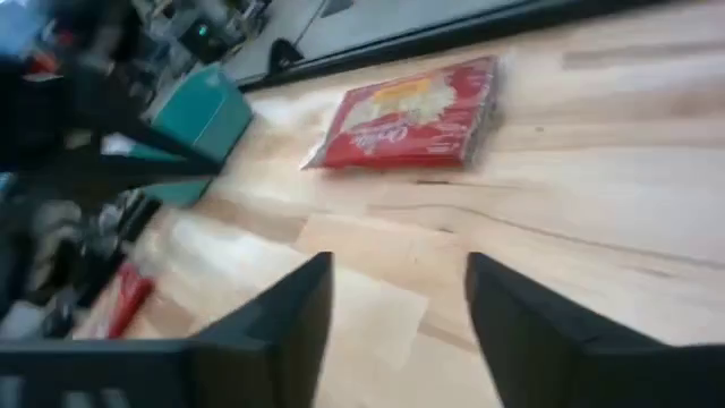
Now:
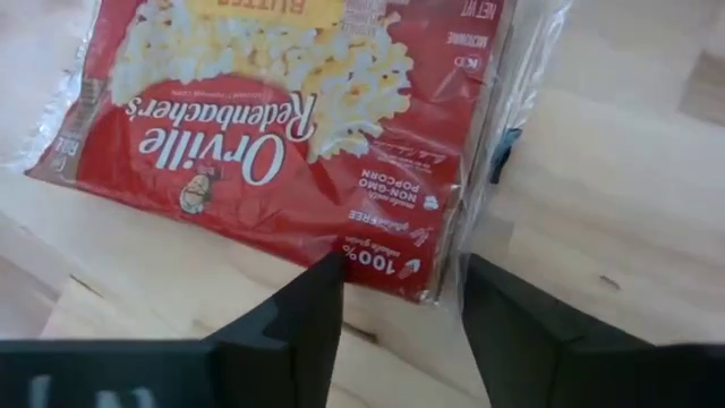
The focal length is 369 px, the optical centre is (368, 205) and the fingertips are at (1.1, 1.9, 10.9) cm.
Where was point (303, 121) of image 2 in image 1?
[414, 119]
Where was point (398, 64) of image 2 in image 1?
[450, 92]
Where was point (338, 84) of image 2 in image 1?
[427, 104]
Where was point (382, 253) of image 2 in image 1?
[443, 145]
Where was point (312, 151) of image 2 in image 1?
[416, 122]
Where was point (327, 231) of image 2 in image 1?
[422, 147]
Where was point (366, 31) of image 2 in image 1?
[438, 87]
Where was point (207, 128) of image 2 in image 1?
[377, 131]
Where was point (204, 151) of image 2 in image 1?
[374, 135]
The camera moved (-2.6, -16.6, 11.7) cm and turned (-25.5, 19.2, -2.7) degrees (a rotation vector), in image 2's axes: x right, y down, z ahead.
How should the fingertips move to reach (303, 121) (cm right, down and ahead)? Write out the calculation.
In image 1: (414, 119)
Lens distortion: small
With the camera's turn undone = (414, 119) rotated by (25.5, -19.2, 2.7) degrees = (292, -95)
Parallax in y = -95 - 121 = -216 px
Pixels from centre = -95 - 205 = -300 px
Depth = (focal length · move down - pixels from centre · move ahead) / parallax = (369 · (-16.6) - (-300) · 11.7) / (-216) = (-6125.4 - (-3510)) / (-216) = -2615.4 / (-216) = 12.1 cm
Right of the camera = (x - centre x) · depth / focal length = (303 - 368) · 12.1 / 369 = -2.1 cm
Down from the camera = (y - centre y) · depth / focal length = (121 - 205) · 12.1 / 369 = -2.8 cm
From the fingertips = (right, down, depth) - fingertips = (-2.1, -2.8, 12.1) - (1.1, 1.9, 10.9) = (-3.2, -4.7, 1.2) cm
If I closed now, would that point be between the fingertips? no
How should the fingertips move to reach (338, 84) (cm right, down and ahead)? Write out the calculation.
In image 1: (427, 104)
Lens distortion: small
With the camera's turn undone = (427, 104) rotated by (25.5, -19.2, 2.7) degrees = (310, -114)
Parallax in y = -114 - 84 = -198 px
Pixels from centre = -114 - 205 = -319 px
Depth = (focal length · move down - pixels from centre · move ahead) / parallax = (369 · (-16.6) - (-319) · 11.7) / (-198) = (-6125.4 - (-3732.3)) / (-198) = -2393.1 / (-198) = 12.1 cm
Right of the camera = (x - centre x) · depth / focal length = (338 - 368) · 12.1 / 369 = -1.0 cm
Down from the camera = (y - centre y) · depth / focal length = (84 - 205) · 12.1 / 369 = -4.0 cm
From the fingertips = (right, down, depth) - fingertips = (-1.0, -4.0, 12.1) - (1.1, 1.9, 10.9) = (-2.1, -5.9, 1.2) cm
If I closed now, would that point be between the fingertips? no
